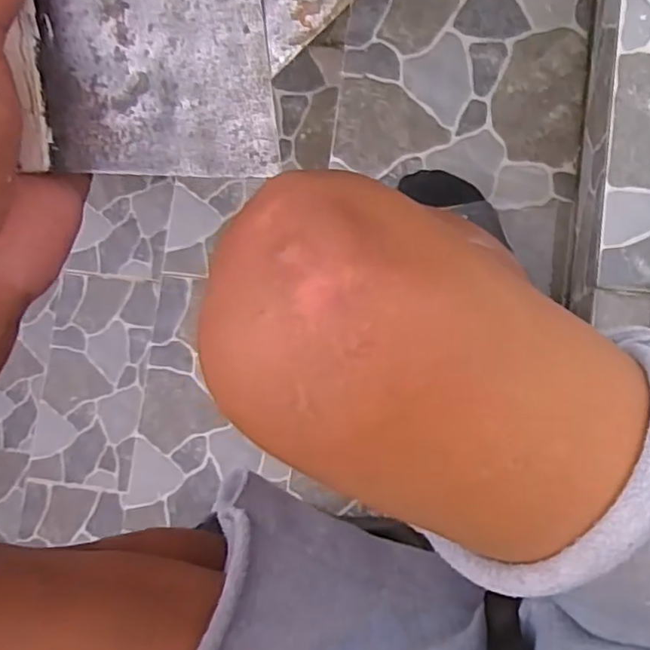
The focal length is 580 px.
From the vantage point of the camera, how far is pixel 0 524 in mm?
1334

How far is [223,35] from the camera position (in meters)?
0.214

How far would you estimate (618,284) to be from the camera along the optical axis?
47.6 cm

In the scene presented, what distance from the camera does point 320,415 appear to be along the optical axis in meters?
0.191

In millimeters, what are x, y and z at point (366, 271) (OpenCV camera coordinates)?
(14, -17, 179)

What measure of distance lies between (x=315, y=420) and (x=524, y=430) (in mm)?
69

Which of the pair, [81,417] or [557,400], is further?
[81,417]

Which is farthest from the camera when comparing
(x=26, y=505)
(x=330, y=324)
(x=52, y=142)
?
(x=26, y=505)

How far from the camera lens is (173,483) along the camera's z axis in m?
0.967

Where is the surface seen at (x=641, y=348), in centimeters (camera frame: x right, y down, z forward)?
(15.4, 1.1, 26.1)

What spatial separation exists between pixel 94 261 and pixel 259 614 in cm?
104.3

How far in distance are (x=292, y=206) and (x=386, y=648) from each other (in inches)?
10.47

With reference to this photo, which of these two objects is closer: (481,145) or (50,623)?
(50,623)

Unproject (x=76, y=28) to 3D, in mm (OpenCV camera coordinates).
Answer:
(-86, -107, 218)

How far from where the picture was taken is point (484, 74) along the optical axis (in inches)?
26.20

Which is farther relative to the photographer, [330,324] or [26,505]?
[26,505]

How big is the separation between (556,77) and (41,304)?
1237mm

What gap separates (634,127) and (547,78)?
0.692 ft

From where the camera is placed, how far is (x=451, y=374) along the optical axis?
0.182 metres

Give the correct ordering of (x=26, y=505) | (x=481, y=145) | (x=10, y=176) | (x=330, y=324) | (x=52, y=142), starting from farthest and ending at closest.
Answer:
1. (x=26, y=505)
2. (x=481, y=145)
3. (x=52, y=142)
4. (x=10, y=176)
5. (x=330, y=324)

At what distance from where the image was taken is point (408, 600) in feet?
1.263

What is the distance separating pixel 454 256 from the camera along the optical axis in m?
0.194

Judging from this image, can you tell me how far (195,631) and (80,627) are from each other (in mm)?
47
